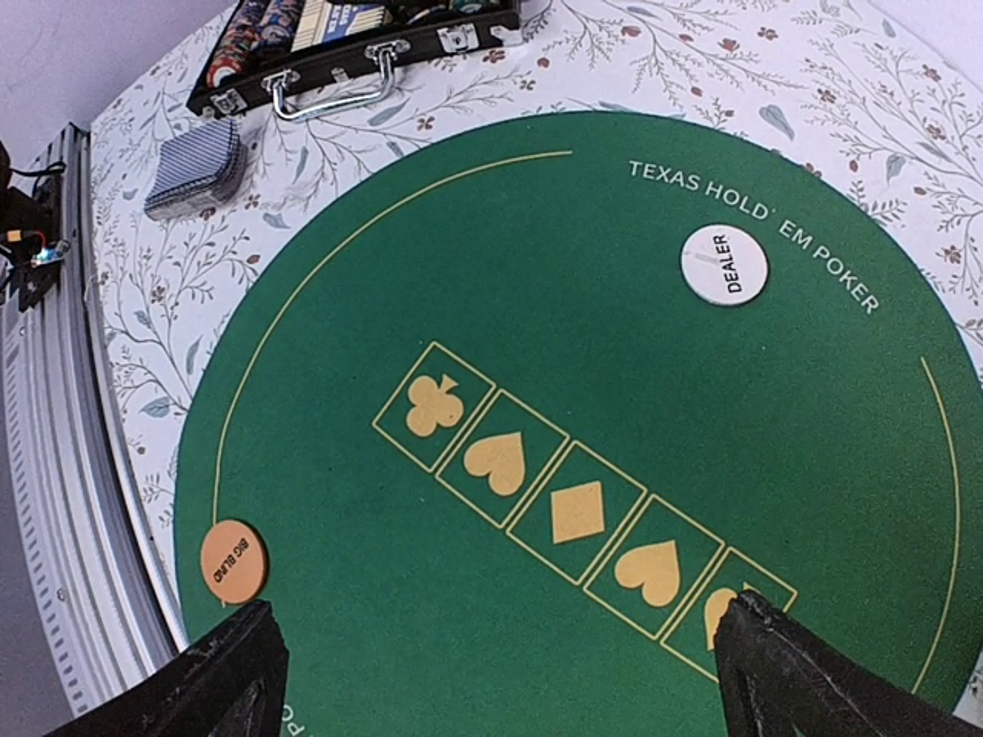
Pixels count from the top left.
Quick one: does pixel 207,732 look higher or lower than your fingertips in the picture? Lower
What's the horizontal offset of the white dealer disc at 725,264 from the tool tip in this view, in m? 0.121 metres to the right
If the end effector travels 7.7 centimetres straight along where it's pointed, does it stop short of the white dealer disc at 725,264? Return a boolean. True
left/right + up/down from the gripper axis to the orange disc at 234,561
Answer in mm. 148 millimetres to the left, 124 millimetres down
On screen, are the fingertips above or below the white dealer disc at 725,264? Below
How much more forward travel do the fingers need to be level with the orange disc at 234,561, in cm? About 12.5 centimetres
